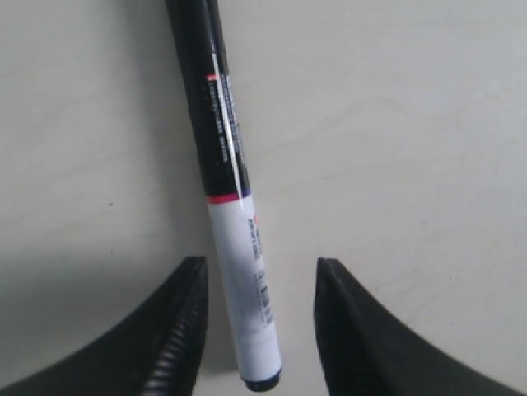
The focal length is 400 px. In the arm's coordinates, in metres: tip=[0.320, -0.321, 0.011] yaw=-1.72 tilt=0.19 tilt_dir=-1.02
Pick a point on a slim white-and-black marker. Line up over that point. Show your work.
Slim white-and-black marker: at (235, 248)
Going straight down, the gripper lands at: (261, 268)
Offset right in the picture: about -0.008 m
Offset up in the picture: about 0.008 m
Picture right, in the arm's axes = (cos(yaw), sin(yaw)) = (cos(-1.72), sin(-1.72)) = (-0.149, -0.989)
Picture up, in the arm's axes = (-sin(yaw), cos(yaw)) = (0.989, -0.149)
Move = offset right * picture right + offset up * picture up = -0.008 * (-0.149, -0.989) + 0.008 * (0.989, -0.149) = (0.009, 0.007) m
Target = tip + move = (0.320, -0.321) + (0.009, 0.007) = (0.329, -0.314) m
Distance to move = sqrt(0.009^2 + 0.007^2) = 0.011 m
Lined up already (within 0.02 m)? 0.011 < 0.02, so yes
